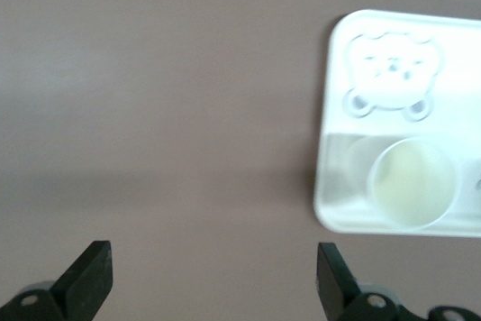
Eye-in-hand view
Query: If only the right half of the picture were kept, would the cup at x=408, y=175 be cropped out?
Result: no
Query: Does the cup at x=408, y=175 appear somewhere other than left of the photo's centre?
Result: yes
